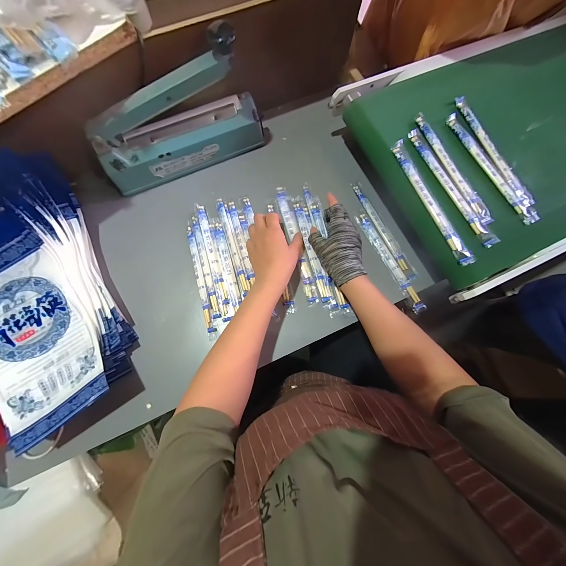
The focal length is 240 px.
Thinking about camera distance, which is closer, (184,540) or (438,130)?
(184,540)

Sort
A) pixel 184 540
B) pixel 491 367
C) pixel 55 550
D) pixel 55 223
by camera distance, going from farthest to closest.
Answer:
pixel 491 367 > pixel 55 550 > pixel 55 223 > pixel 184 540

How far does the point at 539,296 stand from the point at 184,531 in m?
0.544

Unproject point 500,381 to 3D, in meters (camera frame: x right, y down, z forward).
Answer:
(0.681, 0.306, 0.753)

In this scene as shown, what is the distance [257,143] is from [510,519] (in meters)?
0.603

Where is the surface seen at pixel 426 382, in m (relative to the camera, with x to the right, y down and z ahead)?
(0.197, 0.137, 0.331)

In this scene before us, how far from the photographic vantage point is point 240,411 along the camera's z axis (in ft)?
1.025

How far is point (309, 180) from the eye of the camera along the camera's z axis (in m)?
0.517

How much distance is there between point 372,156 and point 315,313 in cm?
30.5

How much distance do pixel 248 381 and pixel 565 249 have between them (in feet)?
1.597

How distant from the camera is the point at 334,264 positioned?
1.293 ft

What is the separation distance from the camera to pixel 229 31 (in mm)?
353

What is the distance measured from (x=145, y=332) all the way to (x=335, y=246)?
368mm

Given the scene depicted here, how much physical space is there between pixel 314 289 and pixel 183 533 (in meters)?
0.334

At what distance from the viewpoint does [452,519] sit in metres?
0.170

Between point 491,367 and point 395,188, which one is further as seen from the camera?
point 491,367

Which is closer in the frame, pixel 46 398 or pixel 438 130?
pixel 46 398

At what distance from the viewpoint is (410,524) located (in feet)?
0.560

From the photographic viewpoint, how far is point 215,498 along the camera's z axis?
0.680 ft

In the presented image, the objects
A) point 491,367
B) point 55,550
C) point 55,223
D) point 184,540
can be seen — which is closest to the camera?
point 184,540

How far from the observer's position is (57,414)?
34.4 cm

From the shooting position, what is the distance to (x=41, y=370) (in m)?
0.362

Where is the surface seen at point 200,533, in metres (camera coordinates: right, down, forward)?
(-0.062, 0.189, 0.181)
